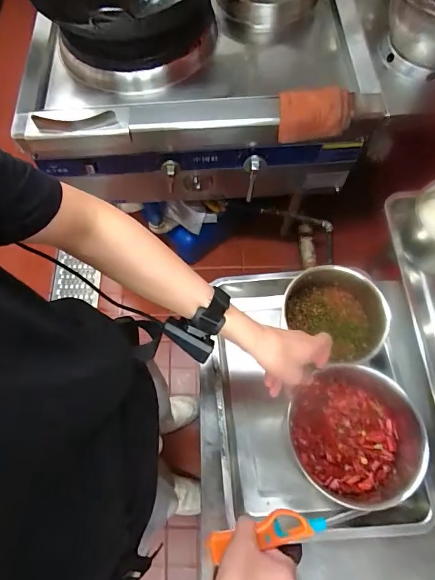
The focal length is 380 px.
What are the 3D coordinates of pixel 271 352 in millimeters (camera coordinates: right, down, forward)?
(63, 74, 484)

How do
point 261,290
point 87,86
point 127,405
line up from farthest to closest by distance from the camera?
point 87,86, point 261,290, point 127,405

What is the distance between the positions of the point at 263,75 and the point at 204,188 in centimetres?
60.0

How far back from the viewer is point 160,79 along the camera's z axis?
101.4 centimetres

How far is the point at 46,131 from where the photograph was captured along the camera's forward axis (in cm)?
87.2

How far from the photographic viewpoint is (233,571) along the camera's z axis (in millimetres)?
434

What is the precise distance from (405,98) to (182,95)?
1.924 feet

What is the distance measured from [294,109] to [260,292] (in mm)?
478

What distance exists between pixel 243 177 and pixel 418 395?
685 mm

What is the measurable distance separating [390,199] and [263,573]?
656 millimetres

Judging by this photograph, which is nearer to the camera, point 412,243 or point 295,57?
point 412,243

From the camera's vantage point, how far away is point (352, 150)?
1048 millimetres

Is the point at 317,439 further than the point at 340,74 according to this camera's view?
No

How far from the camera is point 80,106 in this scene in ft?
3.292

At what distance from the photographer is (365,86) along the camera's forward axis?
3.398ft

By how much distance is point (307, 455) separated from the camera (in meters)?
0.613

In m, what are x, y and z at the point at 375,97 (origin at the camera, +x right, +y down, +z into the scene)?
(0.379, -0.470, 0.930)

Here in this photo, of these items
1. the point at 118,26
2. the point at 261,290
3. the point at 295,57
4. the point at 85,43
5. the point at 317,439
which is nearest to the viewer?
the point at 317,439

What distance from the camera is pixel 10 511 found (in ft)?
1.172

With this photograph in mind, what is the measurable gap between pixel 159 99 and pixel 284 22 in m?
0.421

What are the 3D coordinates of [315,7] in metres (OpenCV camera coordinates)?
(0.258, -0.757, 0.993)

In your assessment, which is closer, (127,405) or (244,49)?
(127,405)

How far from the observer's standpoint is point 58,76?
101.4 cm
